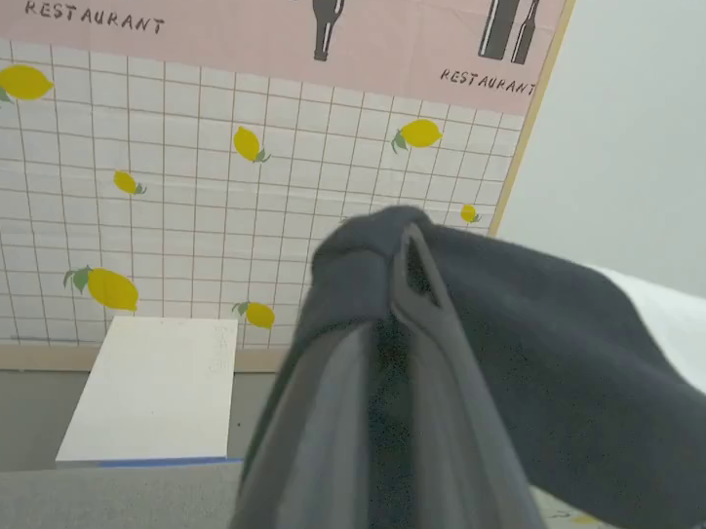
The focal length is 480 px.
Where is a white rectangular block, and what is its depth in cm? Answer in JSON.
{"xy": [154, 391], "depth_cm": 75.6}
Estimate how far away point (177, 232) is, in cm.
81.8
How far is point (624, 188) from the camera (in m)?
1.20
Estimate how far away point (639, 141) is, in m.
1.14
